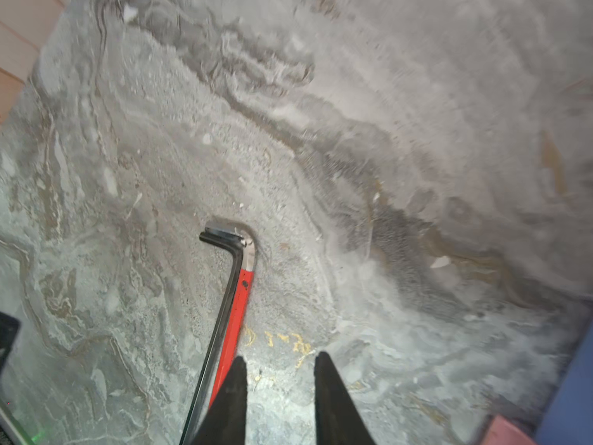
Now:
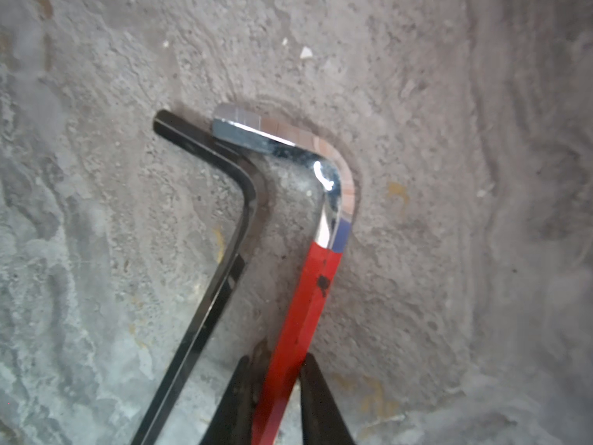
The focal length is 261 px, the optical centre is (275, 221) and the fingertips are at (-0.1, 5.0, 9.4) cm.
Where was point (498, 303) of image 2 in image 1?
[339, 283]
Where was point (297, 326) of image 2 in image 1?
[238, 307]
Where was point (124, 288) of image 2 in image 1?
[187, 311]
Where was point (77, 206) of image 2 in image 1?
[168, 280]
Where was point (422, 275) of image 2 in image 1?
[304, 278]
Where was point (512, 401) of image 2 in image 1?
[363, 331]
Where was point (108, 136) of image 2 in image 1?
[177, 251]
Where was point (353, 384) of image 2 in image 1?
[288, 338]
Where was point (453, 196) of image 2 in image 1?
[306, 242]
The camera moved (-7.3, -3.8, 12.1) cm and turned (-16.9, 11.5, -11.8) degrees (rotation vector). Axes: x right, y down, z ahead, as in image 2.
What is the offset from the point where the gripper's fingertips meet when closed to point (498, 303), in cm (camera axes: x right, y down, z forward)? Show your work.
Match in image 1: (339, 283)
Lens distortion: small
Without the rotation = (339, 283) rotated by (16.9, -11.5, 11.8) degrees = (279, 210)
Disparity in x = 279 - 498 = -219 px
Pixels from centre = 279 - 275 = 4 px
Depth = (focal length · move right - pixels from centre · move ahead) / disparity = (261 · (-7.3) - 4 · 12.1) / (-219) = (-1905.3 - 48.4) / (-219) = -1953.7 / (-219) = 8.9 cm
Right of the camera ≈ 7.7 cm
Down from the camera ≈ 2.6 cm
From the fingertips = (right, down, depth) - fingertips = (7.7, 2.6, 8.9) - (-0.1, 5.0, 9.4) = (7.8, -2.4, -0.5) cm
Between the fingers? no
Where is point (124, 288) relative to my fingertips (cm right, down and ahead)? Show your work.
Match in image 1: (187, 311)
Lens distortion: small, but non-square pixels can throw off triangulation
Depth ≈ 9.7 cm
Right of the camera ≈ -5.6 cm
Down from the camera ≈ 2.3 cm
From the fingertips = (right, down, depth) - fingertips = (-5.6, 2.3, 9.7) - (-0.1, 5.0, 9.4) = (-5.5, -2.7, 0.3) cm
Between the fingers? no
